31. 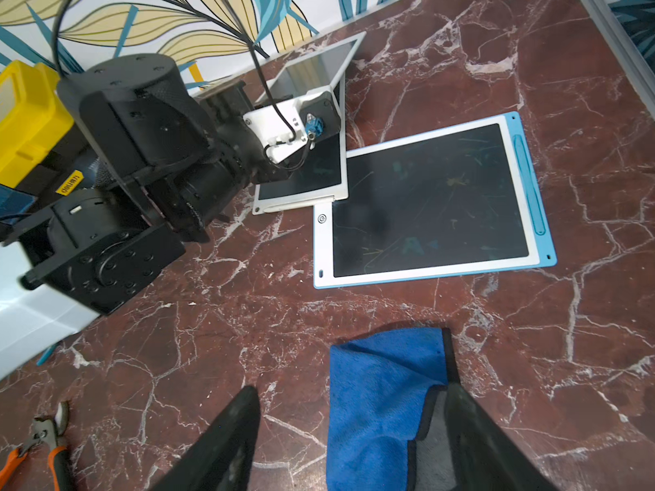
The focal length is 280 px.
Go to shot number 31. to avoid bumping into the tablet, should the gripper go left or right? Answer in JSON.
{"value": "left"}
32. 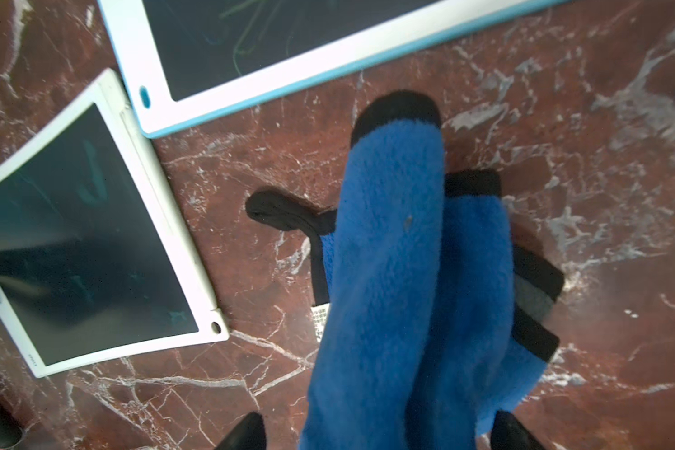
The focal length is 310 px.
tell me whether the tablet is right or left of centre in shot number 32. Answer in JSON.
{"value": "left"}
